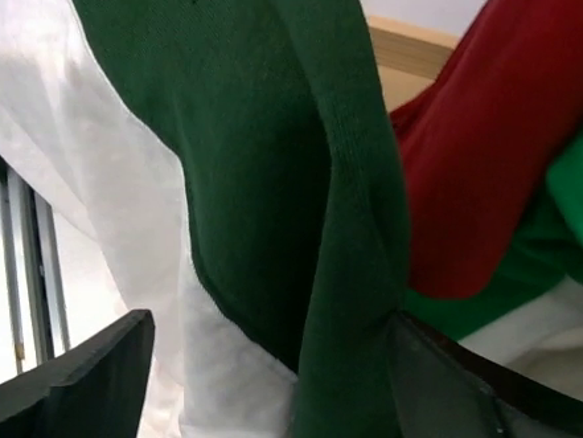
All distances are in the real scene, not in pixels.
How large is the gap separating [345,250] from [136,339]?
0.06 metres

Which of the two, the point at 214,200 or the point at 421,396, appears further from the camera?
the point at 214,200

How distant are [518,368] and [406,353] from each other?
0.31 metres

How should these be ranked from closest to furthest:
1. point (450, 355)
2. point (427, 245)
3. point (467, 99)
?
point (450, 355) → point (467, 99) → point (427, 245)

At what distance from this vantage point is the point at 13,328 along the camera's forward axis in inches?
17.49

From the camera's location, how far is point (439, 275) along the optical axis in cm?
20.7

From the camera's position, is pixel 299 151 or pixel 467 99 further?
pixel 467 99

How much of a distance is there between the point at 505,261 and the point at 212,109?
25.1 cm

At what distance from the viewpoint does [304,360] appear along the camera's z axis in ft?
0.50

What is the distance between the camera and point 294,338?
171 mm

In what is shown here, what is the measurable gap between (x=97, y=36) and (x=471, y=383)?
143 millimetres

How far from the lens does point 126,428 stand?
120mm

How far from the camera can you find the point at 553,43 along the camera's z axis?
0.458 ft

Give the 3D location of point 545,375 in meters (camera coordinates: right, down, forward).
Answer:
(0.194, 0.120, 0.393)

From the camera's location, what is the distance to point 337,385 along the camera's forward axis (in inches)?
6.17

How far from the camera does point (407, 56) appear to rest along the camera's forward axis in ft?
1.78

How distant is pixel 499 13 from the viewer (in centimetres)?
15.7

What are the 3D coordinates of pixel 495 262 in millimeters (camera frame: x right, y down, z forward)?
(78, 17, 201)

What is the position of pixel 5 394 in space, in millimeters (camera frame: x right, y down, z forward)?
(-48, 30, 83)

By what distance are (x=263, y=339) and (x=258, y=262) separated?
3.3cm

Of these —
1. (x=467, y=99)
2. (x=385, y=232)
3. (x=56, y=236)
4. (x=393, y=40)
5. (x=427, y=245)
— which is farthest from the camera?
(x=393, y=40)

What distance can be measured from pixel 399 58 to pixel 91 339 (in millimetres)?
499

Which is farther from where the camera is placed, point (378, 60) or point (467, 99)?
point (378, 60)
